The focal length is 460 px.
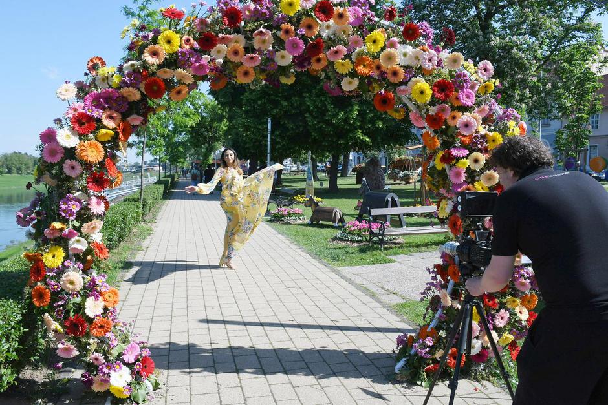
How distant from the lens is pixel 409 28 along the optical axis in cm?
401

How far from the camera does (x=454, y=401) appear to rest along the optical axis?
363 centimetres

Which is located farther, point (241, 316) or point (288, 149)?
point (288, 149)

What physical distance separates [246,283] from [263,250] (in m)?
2.96

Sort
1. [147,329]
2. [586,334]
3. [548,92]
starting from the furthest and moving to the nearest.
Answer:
[548,92]
[147,329]
[586,334]

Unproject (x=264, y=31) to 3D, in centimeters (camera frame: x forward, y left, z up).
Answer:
(399, 34, 148)

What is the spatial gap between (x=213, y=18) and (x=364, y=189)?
11.6m

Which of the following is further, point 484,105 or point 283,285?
point 283,285

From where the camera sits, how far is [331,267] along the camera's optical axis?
28.0 feet

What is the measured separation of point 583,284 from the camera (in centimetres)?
207

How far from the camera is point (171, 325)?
532cm

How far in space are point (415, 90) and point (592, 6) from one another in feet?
74.9

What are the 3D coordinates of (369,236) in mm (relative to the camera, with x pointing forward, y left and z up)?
(10695, -1520, -779)

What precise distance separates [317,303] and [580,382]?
4.32 m

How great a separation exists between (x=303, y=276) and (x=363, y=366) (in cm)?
364

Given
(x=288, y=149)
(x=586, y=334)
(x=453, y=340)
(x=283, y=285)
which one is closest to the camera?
(x=586, y=334)

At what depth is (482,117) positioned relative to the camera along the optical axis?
407 centimetres

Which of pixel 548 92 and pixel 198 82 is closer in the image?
pixel 198 82

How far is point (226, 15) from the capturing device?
3902 millimetres

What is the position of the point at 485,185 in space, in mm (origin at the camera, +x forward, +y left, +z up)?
(3904, -1533, 148)

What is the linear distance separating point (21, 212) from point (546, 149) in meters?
3.71

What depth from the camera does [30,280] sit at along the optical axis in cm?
360

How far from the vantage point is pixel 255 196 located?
8.31m
